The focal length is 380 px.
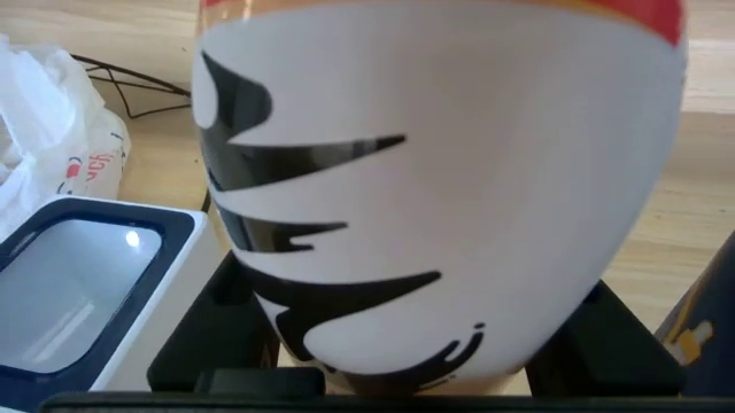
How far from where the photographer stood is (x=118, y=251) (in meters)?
0.183

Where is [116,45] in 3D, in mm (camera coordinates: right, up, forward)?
(-318, 204, 486)

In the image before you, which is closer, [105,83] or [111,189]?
[111,189]

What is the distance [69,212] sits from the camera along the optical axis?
0.202 meters

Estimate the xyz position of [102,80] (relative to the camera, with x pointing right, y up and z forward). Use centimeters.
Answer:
(-33.8, 16.0, 48.9)

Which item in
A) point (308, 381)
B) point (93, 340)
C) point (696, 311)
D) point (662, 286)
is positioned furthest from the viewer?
point (662, 286)

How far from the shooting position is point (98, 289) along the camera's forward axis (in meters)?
0.169

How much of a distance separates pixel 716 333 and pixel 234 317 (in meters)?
0.117

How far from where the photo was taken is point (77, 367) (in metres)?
0.140

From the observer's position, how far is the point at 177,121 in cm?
44.4

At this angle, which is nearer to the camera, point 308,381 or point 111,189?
point 308,381

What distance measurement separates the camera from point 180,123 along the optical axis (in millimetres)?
441

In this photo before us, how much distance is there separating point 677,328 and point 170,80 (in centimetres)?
56.5

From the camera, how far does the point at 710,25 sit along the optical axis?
35.0 centimetres

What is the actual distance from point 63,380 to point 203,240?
0.077m

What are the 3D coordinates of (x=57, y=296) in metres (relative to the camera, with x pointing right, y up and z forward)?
(-0.135, -0.041, 0.167)

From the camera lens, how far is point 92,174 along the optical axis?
0.963 feet

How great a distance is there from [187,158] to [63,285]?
0.234m

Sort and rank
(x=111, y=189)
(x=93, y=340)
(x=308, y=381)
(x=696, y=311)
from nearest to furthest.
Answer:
(x=308, y=381)
(x=696, y=311)
(x=93, y=340)
(x=111, y=189)

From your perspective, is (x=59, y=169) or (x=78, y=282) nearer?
(x=78, y=282)

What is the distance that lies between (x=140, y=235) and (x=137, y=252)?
1.1cm

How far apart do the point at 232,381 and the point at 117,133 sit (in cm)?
36.1

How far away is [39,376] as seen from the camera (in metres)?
0.138
